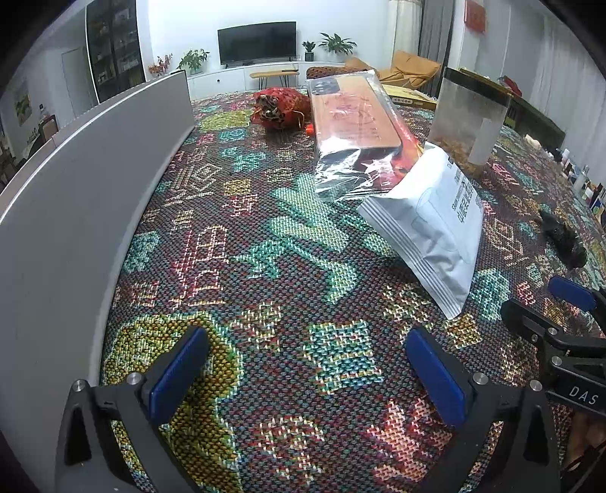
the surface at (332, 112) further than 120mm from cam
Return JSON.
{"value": true}
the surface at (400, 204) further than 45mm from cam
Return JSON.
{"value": true}
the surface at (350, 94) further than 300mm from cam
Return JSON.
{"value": false}
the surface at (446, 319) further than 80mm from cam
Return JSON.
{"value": true}
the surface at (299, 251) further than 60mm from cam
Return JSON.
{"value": true}
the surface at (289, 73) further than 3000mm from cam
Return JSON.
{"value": false}
